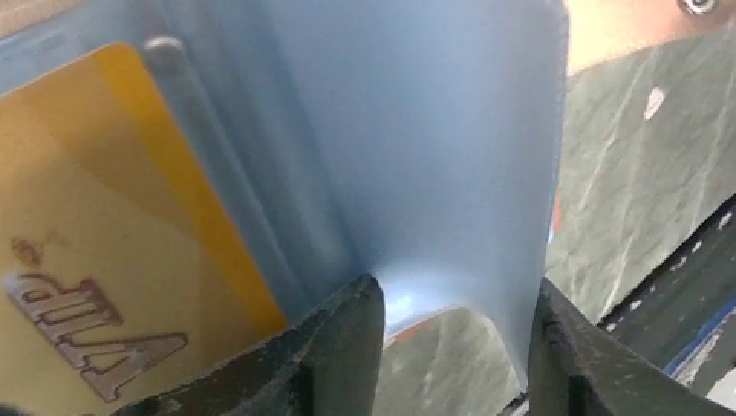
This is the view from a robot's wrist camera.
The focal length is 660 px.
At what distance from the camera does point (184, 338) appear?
~12.1 cm
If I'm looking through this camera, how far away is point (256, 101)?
~11.5 cm
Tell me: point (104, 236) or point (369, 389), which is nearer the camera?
Point (104, 236)
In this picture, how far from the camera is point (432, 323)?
~17.5 cm
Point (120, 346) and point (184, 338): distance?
~1.0 cm
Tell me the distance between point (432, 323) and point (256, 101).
~8.5 cm
